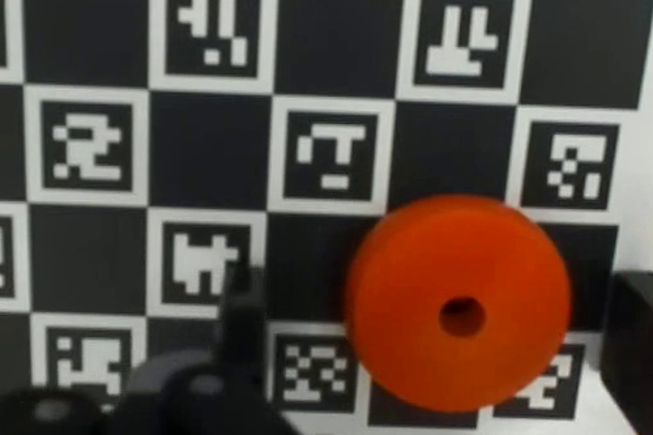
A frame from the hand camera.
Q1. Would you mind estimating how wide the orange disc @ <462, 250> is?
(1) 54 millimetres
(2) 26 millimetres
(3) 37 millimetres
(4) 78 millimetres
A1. (3)

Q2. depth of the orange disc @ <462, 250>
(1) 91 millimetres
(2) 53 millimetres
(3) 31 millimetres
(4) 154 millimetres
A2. (4)

